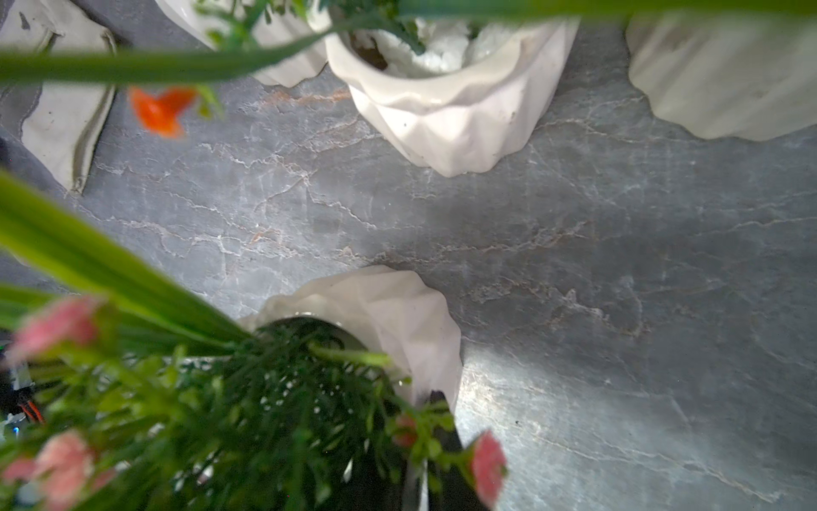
1. Straight-line distance, gripper fingertips to the white pot located at (724, 75) (m)? A rough figure will do. Tell me briefly.
Around 0.15 m to the white pot located at (724, 75).
2. Do we move right or left to line up with the pink plant located at (489, 462)? Tell me briefly.
Right, judging by the image.
